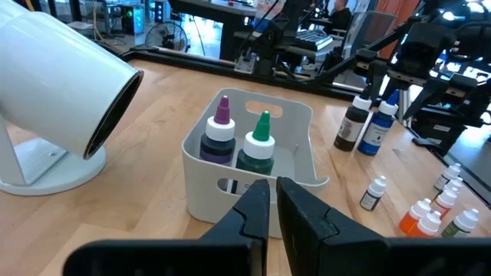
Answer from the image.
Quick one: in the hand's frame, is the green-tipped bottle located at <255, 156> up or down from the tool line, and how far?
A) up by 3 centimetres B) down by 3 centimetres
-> B
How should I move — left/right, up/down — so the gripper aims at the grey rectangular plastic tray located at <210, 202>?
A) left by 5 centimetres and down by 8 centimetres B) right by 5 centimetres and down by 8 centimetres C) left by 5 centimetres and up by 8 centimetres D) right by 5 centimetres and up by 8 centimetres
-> A
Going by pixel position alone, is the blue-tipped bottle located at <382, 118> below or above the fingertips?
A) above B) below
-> A
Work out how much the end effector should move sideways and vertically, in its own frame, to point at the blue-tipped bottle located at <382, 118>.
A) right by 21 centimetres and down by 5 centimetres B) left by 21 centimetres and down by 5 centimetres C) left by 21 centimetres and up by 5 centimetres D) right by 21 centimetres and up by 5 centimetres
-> A
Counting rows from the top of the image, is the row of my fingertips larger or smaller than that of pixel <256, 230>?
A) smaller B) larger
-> A
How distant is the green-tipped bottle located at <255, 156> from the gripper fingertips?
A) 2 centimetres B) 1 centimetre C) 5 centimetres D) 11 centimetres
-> D
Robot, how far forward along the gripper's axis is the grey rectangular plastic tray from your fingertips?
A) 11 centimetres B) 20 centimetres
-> A
